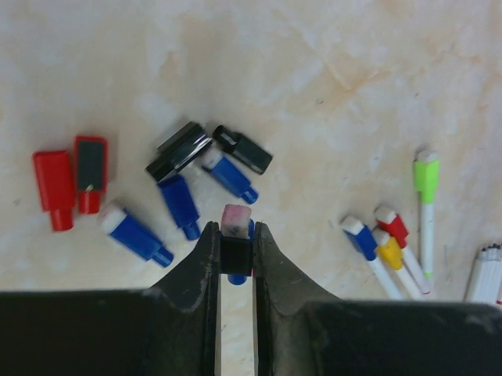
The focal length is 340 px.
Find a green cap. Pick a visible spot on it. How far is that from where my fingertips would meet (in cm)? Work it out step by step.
Where the fingertips would meet: at (238, 232), depth ~ 14.9 cm
Green cap: at (425, 166), depth ~ 24.6 cm
Forward = object depth - fingertip depth = 24.6 - 14.9 = 9.7 cm
Right of the fingertips ~ 13.7 cm
Down from the fingertips ~ -3.5 cm
Total distance = sqrt(forward**2 + right**2 + down**2) = sqrt(9.7**2 + 13.7**2 + (-3.5)**2) = 17.1 cm
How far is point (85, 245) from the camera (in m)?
0.16
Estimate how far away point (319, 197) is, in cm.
22.0
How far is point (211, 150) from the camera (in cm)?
16.5
